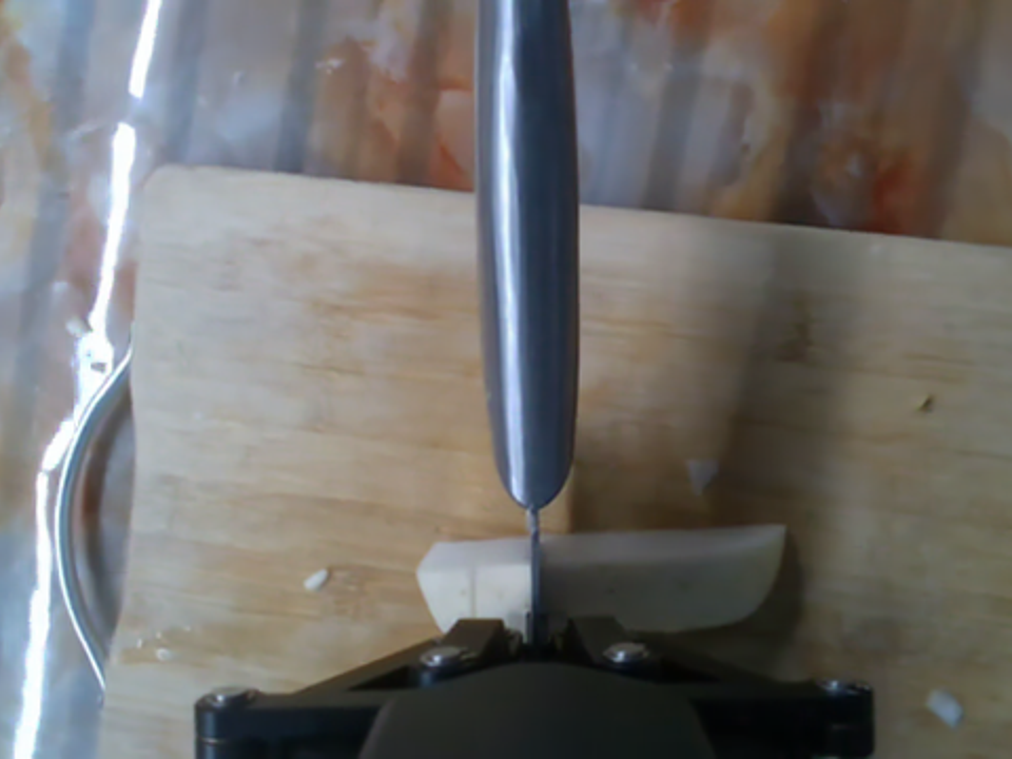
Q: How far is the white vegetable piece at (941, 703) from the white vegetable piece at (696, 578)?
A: 8.6 centimetres
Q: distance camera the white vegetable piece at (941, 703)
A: 27.5 centimetres
